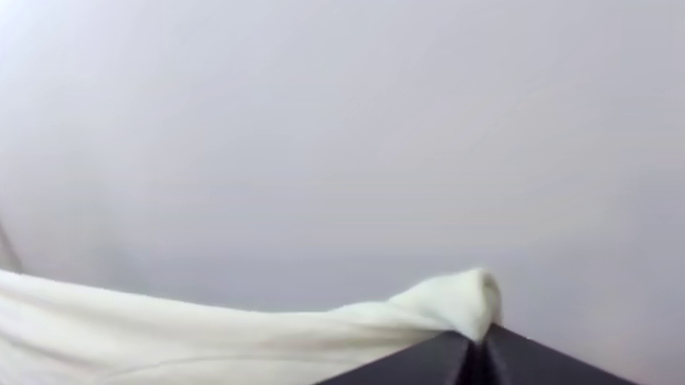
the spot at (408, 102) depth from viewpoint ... 42.8 centimeters
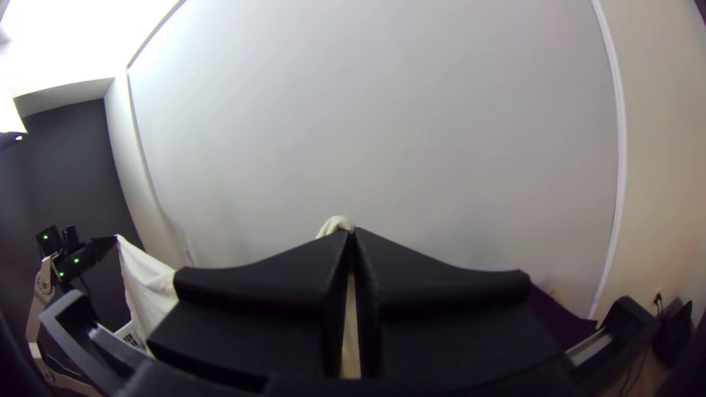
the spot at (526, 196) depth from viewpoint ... 55.0 centimeters
